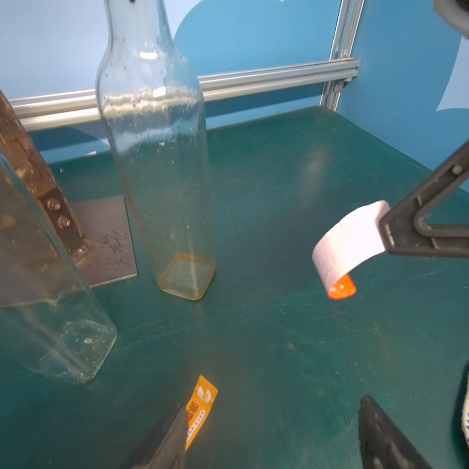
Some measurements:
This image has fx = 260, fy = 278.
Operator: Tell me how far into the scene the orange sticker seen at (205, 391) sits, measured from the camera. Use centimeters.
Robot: 22.9
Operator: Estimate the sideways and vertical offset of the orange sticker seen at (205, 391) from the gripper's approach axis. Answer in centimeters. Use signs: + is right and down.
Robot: -5.8, 11.5
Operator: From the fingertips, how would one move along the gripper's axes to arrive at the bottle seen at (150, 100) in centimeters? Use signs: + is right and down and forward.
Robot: -6.9, -9.3, 10.9
